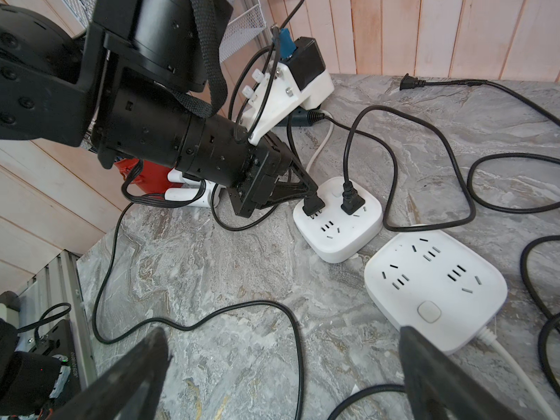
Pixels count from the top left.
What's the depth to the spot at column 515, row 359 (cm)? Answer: around 19.2 centimeters
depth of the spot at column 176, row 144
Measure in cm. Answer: around 18.0 centimeters
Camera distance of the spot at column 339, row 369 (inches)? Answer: around 9.2 inches
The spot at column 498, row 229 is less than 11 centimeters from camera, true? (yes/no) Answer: no
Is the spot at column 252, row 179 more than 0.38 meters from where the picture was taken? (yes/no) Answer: no
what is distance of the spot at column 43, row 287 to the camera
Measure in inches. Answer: around 19.8 inches
